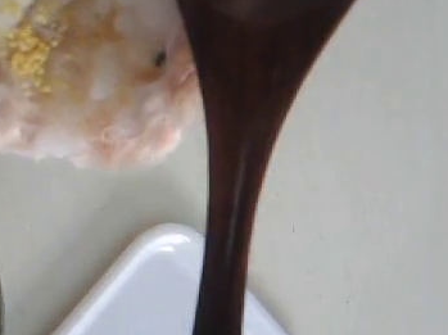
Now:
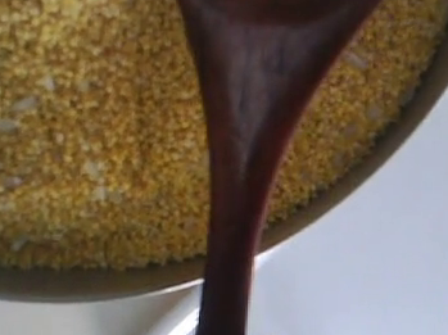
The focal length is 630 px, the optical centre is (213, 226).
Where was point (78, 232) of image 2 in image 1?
out of view
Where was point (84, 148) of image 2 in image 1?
out of view
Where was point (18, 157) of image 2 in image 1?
out of view
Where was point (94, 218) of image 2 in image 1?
out of view
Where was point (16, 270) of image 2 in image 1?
out of view
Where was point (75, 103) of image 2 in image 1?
out of view
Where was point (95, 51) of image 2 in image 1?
out of view
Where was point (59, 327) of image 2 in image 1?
out of view
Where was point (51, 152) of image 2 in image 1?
out of view
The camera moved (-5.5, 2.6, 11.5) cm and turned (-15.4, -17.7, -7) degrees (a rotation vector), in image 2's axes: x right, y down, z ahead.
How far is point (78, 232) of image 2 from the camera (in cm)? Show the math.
Match in image 1: out of view, so can't triangulate
Depth ~ 13.5 cm
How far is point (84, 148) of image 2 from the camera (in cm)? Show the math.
Match in image 1: out of view, so can't triangulate
Depth ~ 12.7 cm
